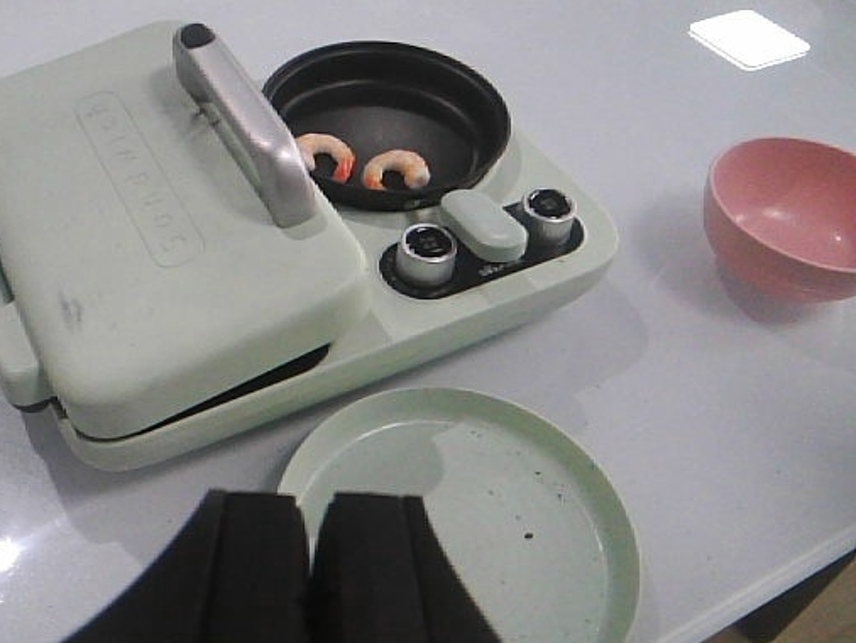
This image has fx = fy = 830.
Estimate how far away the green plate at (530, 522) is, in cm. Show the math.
Actual size: about 18.2 cm
Opposite edges: (335, 413), (631, 619)
Size in pixels = sqrt((631 - 335)^2 + (619 - 413)^2) = 361 px
Distance = focal length * actual size / size in pixels = 830 * 18.2 / 361 = 41.8 cm
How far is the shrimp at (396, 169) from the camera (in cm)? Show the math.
Actual size: about 4.2 cm
Opposite edges: (364, 169), (428, 169)
Size in pixels = 428 - 364 = 64 px
Distance = focal length * actual size / size in pixels = 830 * 4.2 / 64 = 54.5 cm
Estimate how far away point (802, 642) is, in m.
1.15
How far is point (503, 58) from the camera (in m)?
0.74
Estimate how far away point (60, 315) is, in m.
0.40
